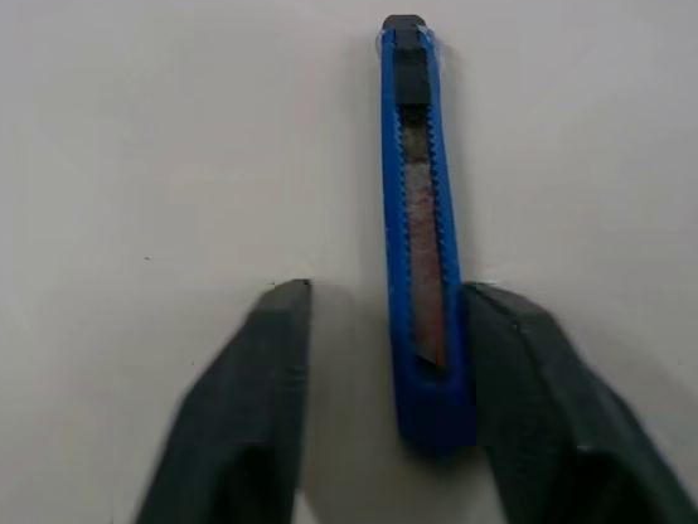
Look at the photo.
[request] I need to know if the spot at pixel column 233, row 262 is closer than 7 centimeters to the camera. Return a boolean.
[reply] false
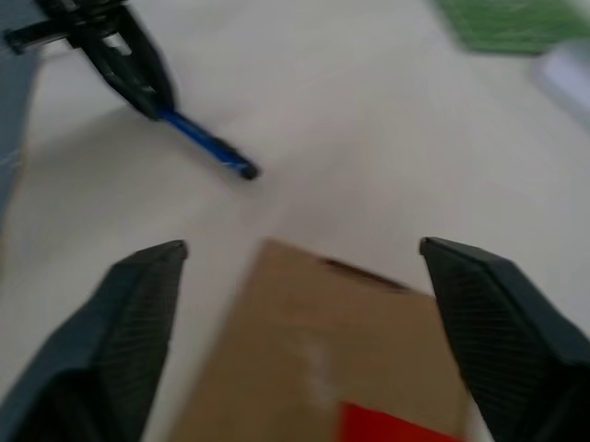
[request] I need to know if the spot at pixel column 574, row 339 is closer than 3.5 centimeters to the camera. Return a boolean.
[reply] false
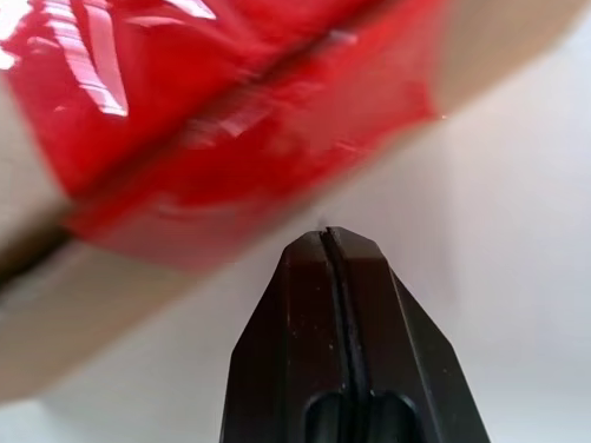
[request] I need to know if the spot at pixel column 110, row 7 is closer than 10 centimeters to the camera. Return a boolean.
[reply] true
